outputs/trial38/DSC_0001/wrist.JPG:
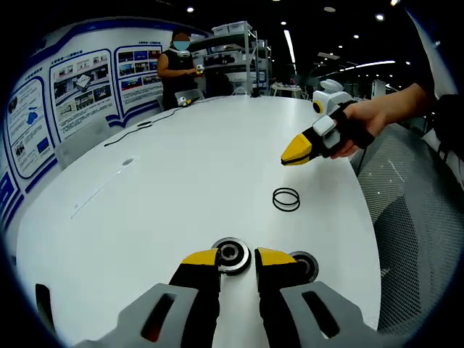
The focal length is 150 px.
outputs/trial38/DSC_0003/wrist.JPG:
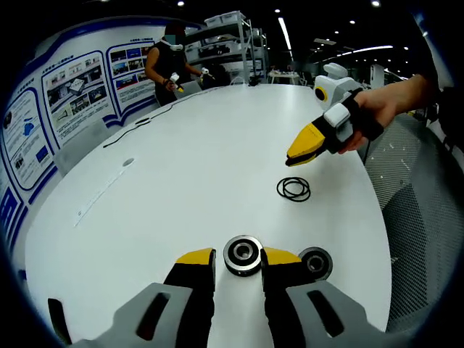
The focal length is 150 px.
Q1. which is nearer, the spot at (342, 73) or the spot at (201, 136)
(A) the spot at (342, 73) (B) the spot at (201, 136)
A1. (A)

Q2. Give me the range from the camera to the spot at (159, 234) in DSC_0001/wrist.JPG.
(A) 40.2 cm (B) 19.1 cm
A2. (B)

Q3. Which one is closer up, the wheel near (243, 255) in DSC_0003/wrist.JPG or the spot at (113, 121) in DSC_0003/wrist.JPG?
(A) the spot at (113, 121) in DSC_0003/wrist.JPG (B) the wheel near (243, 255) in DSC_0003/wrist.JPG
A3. (B)

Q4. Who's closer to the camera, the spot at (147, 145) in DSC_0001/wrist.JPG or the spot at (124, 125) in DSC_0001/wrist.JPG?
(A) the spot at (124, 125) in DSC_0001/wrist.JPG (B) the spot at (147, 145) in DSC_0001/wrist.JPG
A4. (B)

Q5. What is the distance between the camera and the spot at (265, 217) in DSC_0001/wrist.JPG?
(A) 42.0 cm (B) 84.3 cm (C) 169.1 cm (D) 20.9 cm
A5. (D)

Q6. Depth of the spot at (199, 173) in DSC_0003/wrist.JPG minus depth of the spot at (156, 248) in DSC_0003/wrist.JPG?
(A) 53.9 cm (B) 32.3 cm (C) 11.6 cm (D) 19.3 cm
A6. (C)

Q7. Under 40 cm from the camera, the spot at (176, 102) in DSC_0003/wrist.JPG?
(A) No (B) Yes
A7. (A)

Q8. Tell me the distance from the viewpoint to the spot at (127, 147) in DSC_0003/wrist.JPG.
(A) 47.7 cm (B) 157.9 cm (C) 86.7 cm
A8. (A)

